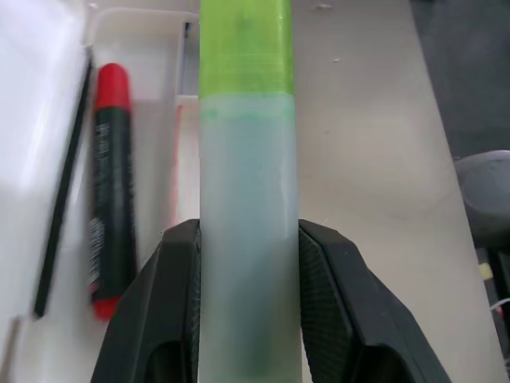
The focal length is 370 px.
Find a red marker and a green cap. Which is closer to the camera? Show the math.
Red marker: at (111, 185), depth ≈ 15.4 cm
Green cap: at (247, 35), depth ≈ 9.1 cm
Compare the depths: 9.1 < 15.4
Answer: green cap
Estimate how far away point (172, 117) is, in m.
0.19
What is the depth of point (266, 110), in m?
0.09
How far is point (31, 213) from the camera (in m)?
0.15
